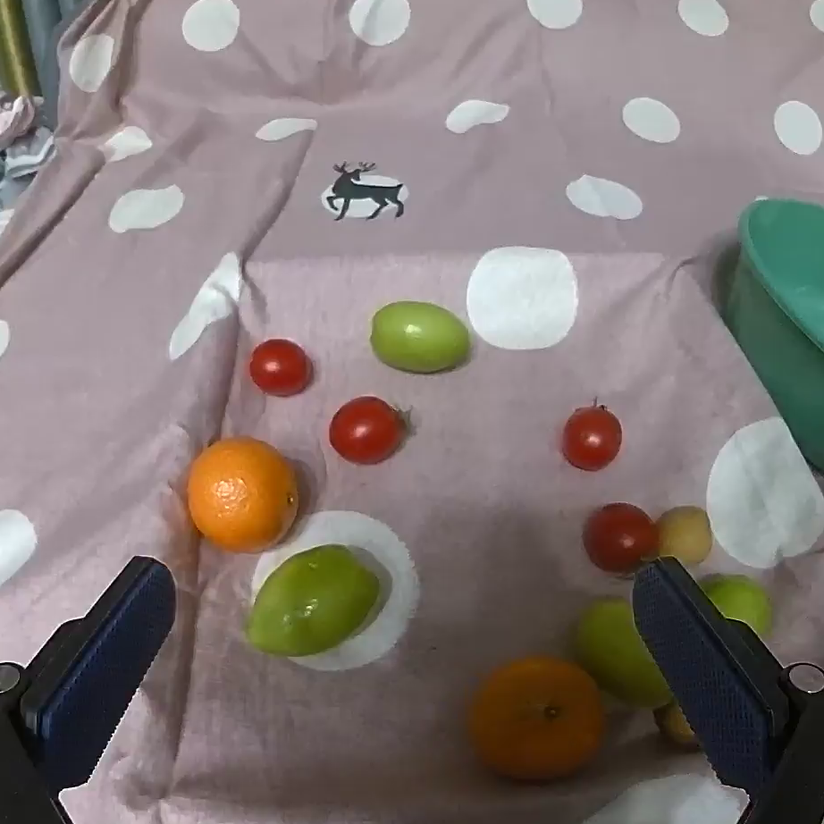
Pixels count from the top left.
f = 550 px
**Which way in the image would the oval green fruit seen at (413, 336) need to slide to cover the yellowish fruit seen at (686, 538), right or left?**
right

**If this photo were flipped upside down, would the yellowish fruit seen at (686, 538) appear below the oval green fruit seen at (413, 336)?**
no

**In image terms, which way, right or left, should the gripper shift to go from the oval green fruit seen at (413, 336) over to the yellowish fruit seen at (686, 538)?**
right

